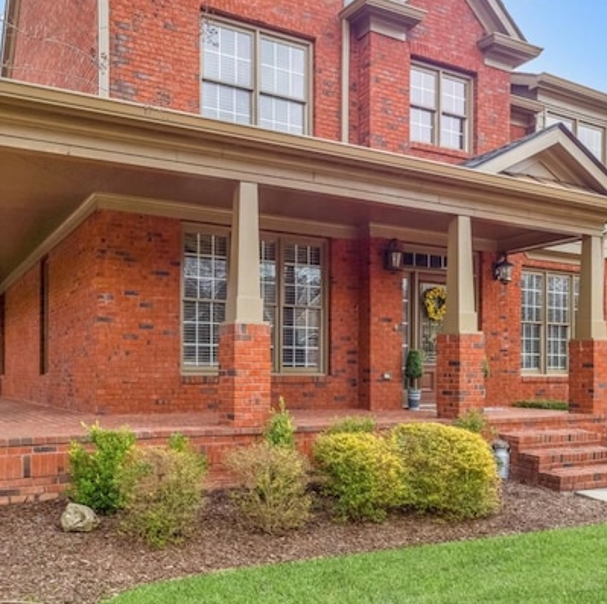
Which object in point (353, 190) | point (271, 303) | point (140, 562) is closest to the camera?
point (140, 562)

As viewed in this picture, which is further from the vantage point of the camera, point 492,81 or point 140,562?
point 492,81

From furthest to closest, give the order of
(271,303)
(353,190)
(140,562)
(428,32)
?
1. (428,32)
2. (271,303)
3. (353,190)
4. (140,562)

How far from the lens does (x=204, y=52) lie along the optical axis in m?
9.54

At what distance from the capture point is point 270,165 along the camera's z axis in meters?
7.19

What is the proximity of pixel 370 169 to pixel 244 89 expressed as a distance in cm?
302

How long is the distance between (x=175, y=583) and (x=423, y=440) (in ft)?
9.93

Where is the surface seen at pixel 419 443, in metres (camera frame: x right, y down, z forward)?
(1.11, 1.38, 6.09)

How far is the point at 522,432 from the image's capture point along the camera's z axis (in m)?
8.28

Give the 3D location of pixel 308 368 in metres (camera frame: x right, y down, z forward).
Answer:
(0.06, 1.06, 9.78)

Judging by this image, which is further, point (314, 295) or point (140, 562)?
point (314, 295)

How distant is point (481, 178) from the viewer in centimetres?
846

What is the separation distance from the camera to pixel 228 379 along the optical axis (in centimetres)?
675

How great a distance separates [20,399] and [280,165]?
8.97 m

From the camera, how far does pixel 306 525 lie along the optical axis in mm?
5355

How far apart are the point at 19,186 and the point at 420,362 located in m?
6.45

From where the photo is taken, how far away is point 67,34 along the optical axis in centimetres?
979

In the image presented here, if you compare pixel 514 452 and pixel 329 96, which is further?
pixel 329 96

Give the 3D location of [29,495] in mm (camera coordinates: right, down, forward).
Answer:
(-2526, 1777, 5408)

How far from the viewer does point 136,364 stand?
8177mm

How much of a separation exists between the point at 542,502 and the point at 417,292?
4.79 metres

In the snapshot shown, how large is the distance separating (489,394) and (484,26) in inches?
263

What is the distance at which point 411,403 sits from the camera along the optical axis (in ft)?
32.7
